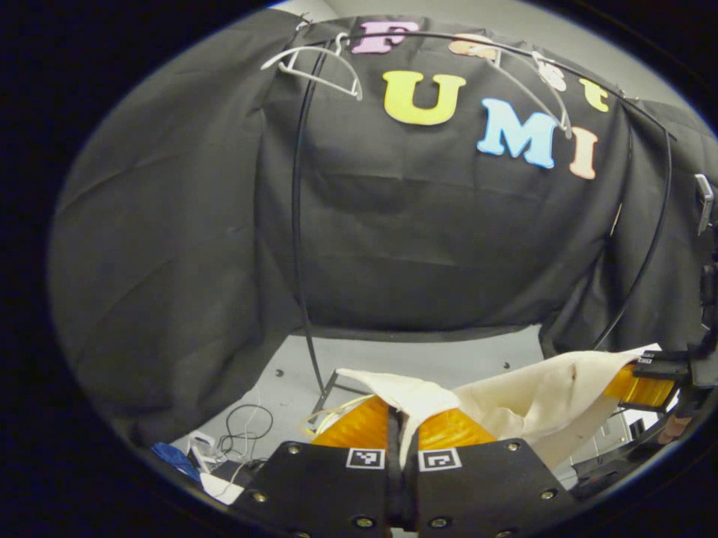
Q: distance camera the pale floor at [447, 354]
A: about 118.6 cm
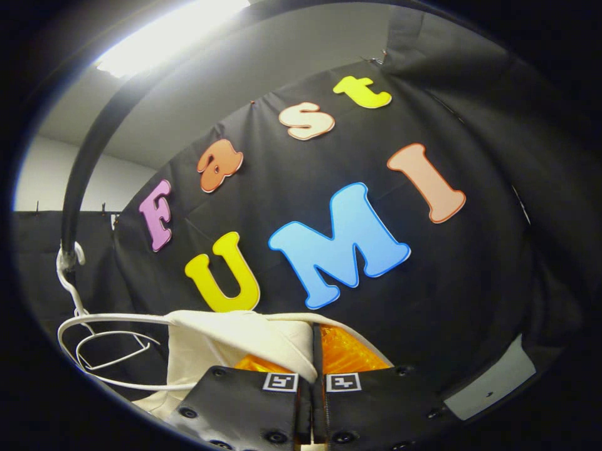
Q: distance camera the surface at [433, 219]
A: about 51.8 cm
